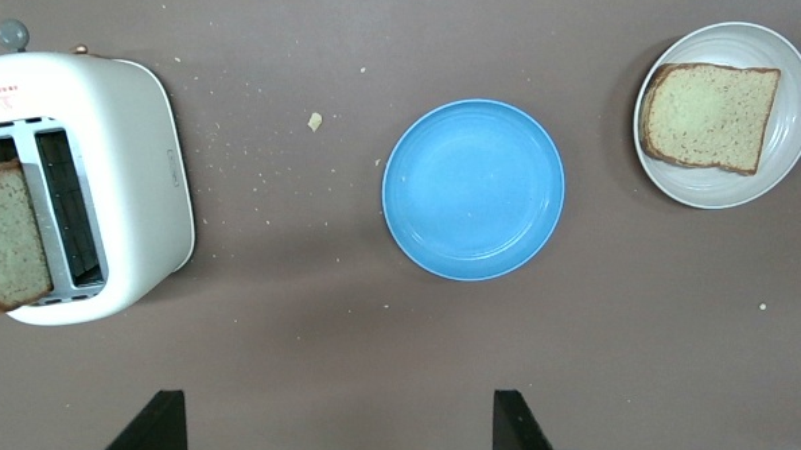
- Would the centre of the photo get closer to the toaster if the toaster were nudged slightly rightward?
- yes
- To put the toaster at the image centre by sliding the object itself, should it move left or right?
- right
